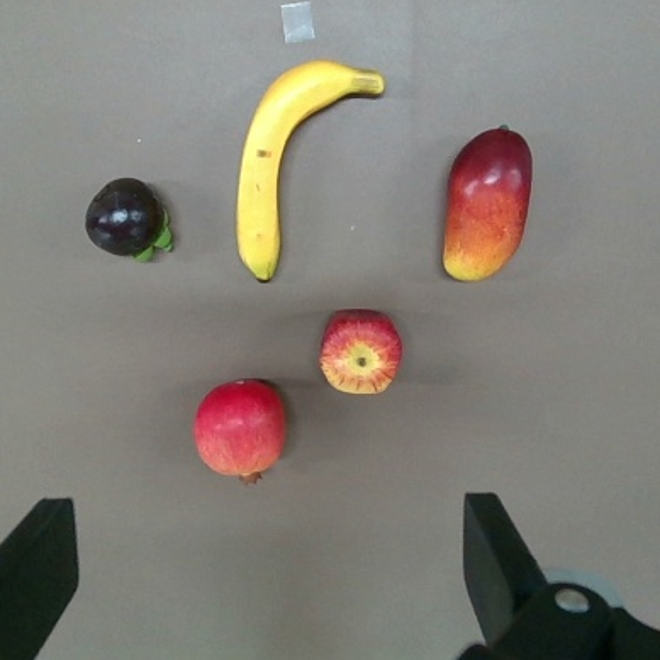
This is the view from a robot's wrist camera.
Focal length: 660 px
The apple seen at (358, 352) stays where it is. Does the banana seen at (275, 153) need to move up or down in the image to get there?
down
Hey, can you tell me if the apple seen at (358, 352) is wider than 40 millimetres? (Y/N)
Y
